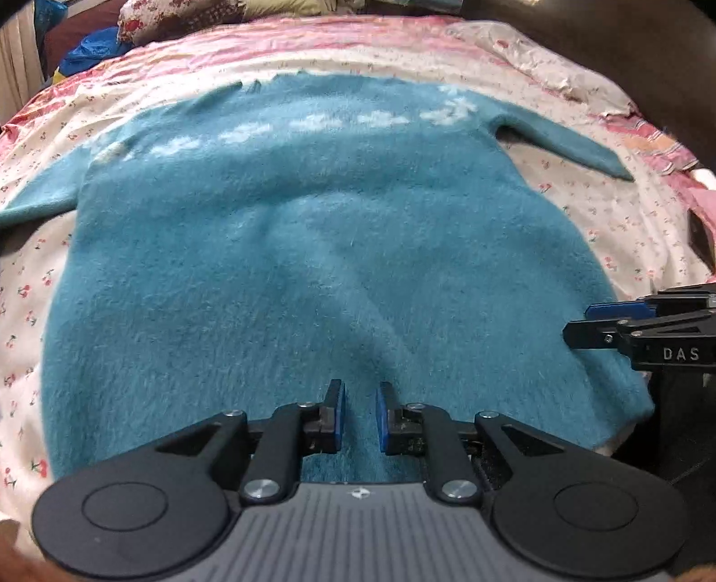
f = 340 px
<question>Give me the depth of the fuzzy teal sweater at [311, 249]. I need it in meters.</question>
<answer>0.214 meters</answer>
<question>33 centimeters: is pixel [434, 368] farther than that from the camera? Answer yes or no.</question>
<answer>No</answer>
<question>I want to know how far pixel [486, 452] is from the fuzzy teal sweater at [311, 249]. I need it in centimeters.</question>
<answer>16.5 centimeters</answer>
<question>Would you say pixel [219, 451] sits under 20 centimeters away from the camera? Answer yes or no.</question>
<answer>Yes</answer>
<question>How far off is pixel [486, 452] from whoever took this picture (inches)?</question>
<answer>3.1 inches</answer>
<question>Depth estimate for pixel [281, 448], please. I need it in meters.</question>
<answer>0.074 meters</answer>
